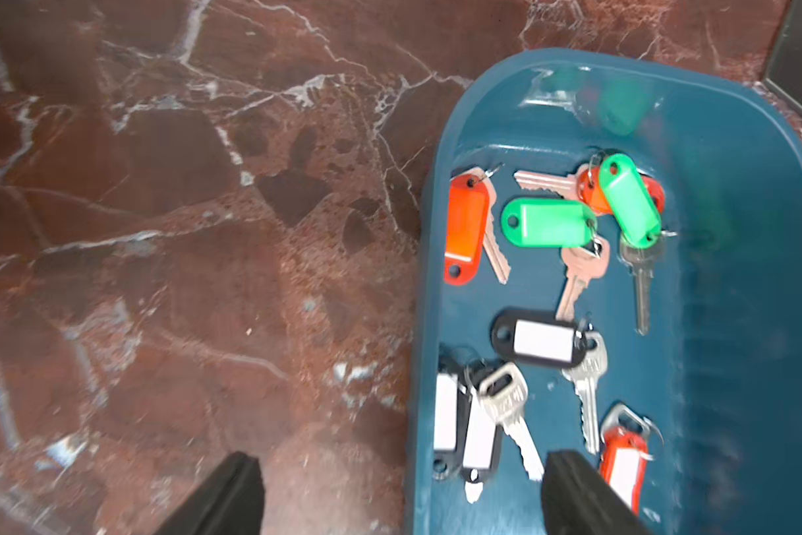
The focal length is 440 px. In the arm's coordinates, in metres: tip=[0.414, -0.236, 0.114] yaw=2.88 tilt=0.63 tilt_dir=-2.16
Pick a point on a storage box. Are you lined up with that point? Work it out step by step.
Storage box: at (744, 310)
Going straight down, the gripper lands at: (348, 376)
Offset right in the picture ≈ 0.182 m
Offset up in the picture ≈ 0.025 m
Picture right, in the arm's axes = (cos(yaw), sin(yaw)) = (cos(2.88), sin(2.88)) = (-0.966, 0.259)
Picture up, in the arm's axes = (-sin(yaw), cos(yaw)) = (-0.259, -0.966)
Move = offset right * picture right + offset up * picture up = 0.182 * (-0.966, 0.259) + 0.025 * (-0.259, -0.966) = (-0.182, 0.023) m
Goal = tip + move = (0.414, -0.236) + (-0.182, 0.023) = (0.232, -0.213) m
Length of the move = sqrt((-0.182)^2 + 0.023^2) = 0.183 m
Lined up (within 0.02 m)? 0.183 >= 0.02, so no
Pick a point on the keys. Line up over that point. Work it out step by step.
Keys: at (584, 262)
Going straight down, the gripper lands at: (348, 376)
Offset right in the picture ≈ 0.119 m
Offset up in the picture ≈ 0.046 m
Picture right, in the arm's axes = (cos(yaw), sin(yaw)) = (cos(2.88), sin(2.88)) = (-0.966, 0.259)
Picture up, in the arm's axes = (-sin(yaw), cos(yaw)) = (-0.259, -0.966)
Move = offset right * picture right + offset up * picture up = 0.119 * (-0.966, 0.259) + 0.046 * (-0.259, -0.966) = (-0.127, -0.014) m
Goal = tip + move = (0.414, -0.236) + (-0.127, -0.014) = (0.287, -0.250) m
Length of the move = sqrt((-0.127)^2 + (-0.014)^2) = 0.128 m
Lined up to begin with (within 0.02 m)? 0.128 >= 0.02, so no
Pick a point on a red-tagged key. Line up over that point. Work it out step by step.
Red-tagged key: at (621, 466)
Going straight down, the gripper lands at: (348, 376)
Offset right in the picture ≈ 0.135 m
Offset up in the picture ≈ -0.047 m
Picture right, in the arm's axes = (cos(yaw), sin(yaw)) = (cos(2.88), sin(2.88)) = (-0.966, 0.259)
Picture up, in the arm's axes = (-sin(yaw), cos(yaw)) = (-0.259, -0.966)
Move = offset right * picture right + offset up * picture up = 0.135 * (-0.966, 0.259) + (-0.047) * (-0.259, -0.966) = (-0.118, 0.080) m
Goal = tip + move = (0.414, -0.236) + (-0.118, 0.080) = (0.296, -0.156) m
Length of the move = sqrt((-0.118)^2 + 0.080^2) = 0.143 m
Lined up to begin with (within 0.02 m)? 0.143 >= 0.02, so no
